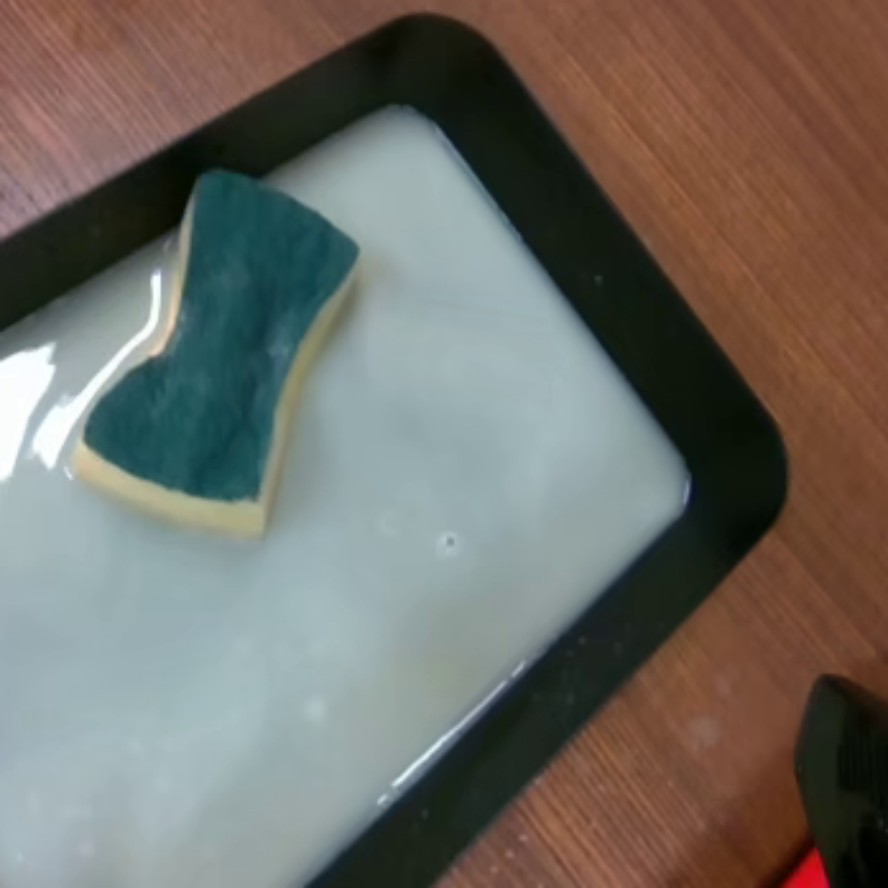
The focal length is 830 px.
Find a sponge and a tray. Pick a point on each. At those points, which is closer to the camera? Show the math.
Sponge: pixel (185, 437), depth ≈ 21.2 cm
Tray: pixel (422, 67), depth ≈ 26.8 cm
Compare the depths: 21.2 < 26.8
Closer: sponge
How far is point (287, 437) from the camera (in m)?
0.241
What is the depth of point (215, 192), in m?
0.228
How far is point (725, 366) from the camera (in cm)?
25.1
